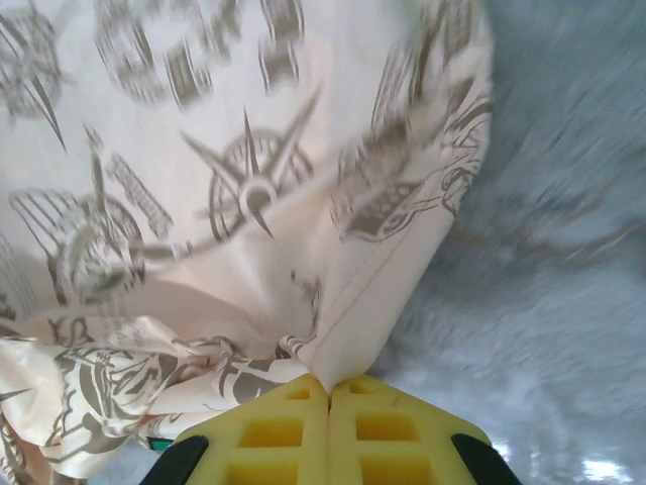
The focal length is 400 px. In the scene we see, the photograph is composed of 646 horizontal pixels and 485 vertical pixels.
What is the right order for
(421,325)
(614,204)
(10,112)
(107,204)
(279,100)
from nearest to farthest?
(614,204) → (421,325) → (279,100) → (107,204) → (10,112)

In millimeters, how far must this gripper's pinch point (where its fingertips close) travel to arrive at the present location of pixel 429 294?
99

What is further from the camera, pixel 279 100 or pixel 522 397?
pixel 279 100

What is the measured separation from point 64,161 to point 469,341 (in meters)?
0.287

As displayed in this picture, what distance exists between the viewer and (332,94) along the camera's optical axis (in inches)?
7.56

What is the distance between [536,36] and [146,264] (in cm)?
23.9

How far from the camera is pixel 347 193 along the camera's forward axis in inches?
7.46

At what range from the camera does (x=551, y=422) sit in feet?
0.531

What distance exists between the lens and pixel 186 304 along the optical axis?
23.4 centimetres

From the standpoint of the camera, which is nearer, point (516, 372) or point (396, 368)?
point (516, 372)

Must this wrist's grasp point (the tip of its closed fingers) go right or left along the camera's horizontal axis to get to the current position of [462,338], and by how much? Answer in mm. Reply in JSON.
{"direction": "right", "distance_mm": 61}

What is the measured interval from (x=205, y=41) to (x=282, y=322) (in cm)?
16.3

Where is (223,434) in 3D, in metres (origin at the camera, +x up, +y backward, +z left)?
(-0.031, -0.064, 0.017)

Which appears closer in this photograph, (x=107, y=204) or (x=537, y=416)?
(x=537, y=416)

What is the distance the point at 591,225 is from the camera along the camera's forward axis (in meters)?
0.152

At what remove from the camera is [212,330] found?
0.222 metres

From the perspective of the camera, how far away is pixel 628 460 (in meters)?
0.152

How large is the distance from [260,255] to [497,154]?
0.414 feet

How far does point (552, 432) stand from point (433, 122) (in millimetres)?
139

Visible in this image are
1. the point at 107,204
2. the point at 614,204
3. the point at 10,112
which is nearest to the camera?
the point at 614,204

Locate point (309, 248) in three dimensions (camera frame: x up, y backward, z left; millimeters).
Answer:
(-3, -203, 8)

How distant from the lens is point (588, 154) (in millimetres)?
151

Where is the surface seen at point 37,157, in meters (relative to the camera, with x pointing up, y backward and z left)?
(0.063, -0.286, 0.210)

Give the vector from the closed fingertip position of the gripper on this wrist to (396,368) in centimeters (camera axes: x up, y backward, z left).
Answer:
(-2.5, -9.5, -3.3)

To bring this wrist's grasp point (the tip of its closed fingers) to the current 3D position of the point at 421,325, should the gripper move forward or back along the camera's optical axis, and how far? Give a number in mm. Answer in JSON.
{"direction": "forward", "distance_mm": 89}

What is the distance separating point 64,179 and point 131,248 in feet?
0.262

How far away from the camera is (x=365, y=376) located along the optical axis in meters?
0.087
